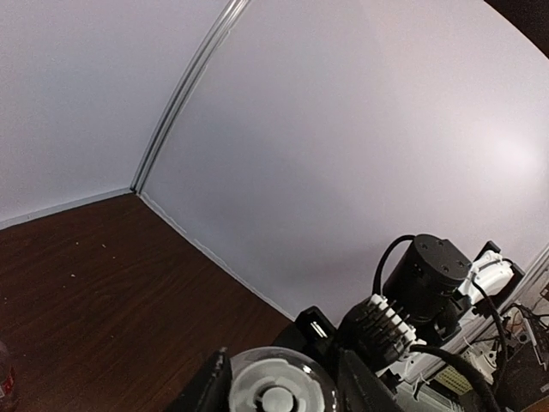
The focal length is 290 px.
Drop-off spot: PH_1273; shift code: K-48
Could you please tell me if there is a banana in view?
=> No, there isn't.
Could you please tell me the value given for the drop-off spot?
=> PH_1273
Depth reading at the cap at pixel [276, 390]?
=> 3.3 inches
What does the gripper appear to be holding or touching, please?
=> A round, clear object with a pale grey top
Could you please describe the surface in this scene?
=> It is a dark brown, wood-look surface with pale panels around it.
